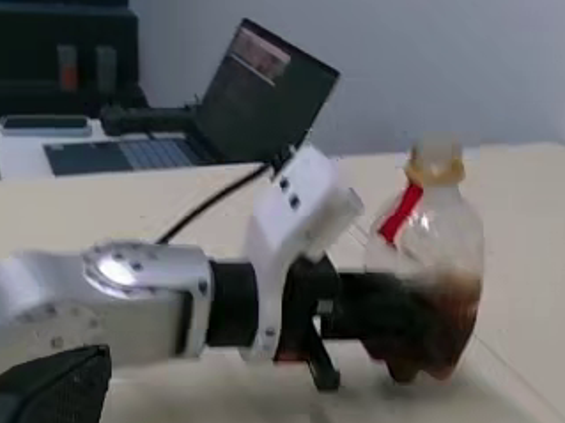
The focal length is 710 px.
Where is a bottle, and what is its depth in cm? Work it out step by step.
Position in the image: (425, 239)
Opposite edges: (425, 142), (425, 370)
Size in pixels = 370 - 142 = 228 px
Actual size: about 14.0 cm
Depth = focal length * actual size / size in pixels = 710 * 14.0 / 228 = 43.6 cm
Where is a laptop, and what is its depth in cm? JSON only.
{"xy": [268, 92], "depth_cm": 96.0}
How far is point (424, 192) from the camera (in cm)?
40.2
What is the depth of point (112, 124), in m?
1.046
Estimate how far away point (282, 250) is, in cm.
36.1
